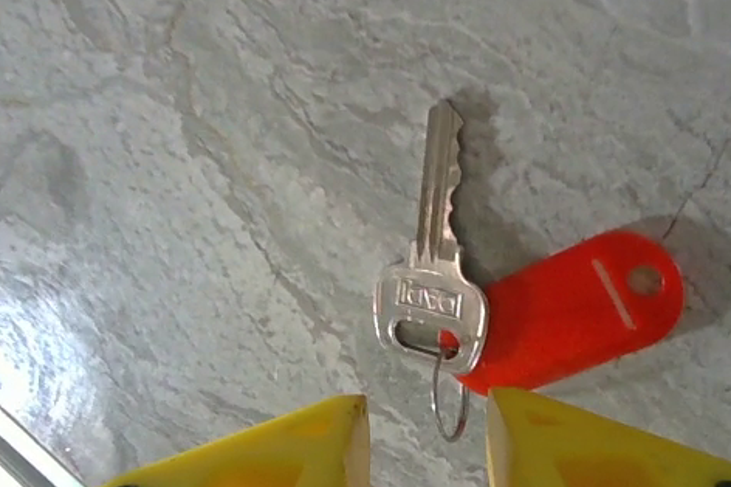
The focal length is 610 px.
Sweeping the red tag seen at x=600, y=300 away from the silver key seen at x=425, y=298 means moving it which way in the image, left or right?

right

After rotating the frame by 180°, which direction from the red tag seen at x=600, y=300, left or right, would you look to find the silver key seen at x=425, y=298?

right

